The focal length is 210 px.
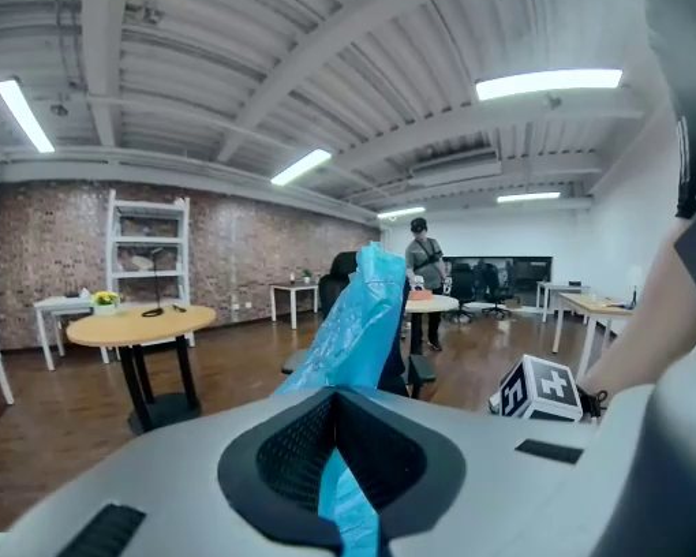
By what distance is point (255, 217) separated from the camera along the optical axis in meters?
3.609

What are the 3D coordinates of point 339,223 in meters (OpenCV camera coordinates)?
(-0.233, -1.495, 5.439)

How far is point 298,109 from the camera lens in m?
2.035

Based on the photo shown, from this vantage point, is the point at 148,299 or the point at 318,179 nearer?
the point at 148,299

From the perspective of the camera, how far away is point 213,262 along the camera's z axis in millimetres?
3033

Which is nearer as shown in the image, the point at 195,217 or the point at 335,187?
the point at 195,217

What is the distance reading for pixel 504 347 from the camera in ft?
7.771

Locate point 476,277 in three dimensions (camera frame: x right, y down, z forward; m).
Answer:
(3.091, -0.020, 4.533)

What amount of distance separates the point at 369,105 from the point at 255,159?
204.5cm

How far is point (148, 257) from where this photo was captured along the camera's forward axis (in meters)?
2.211

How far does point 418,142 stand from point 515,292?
13.562 ft

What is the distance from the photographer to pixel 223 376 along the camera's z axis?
1708mm

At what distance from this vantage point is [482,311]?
4.367m

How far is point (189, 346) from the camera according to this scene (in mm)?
2273

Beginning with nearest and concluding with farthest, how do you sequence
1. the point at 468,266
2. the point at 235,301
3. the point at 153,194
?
the point at 153,194
the point at 235,301
the point at 468,266

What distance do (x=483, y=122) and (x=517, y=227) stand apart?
3.428m

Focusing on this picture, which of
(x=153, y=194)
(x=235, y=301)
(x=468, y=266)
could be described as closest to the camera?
(x=153, y=194)

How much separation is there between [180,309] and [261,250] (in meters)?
2.600

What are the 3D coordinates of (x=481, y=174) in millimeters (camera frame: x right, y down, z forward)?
(2221, -1725, 2906)

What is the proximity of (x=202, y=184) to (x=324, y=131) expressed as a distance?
2118mm

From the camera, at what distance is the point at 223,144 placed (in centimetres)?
234.8

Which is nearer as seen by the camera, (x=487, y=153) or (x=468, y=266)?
(x=487, y=153)

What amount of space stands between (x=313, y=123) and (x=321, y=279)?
7.759ft
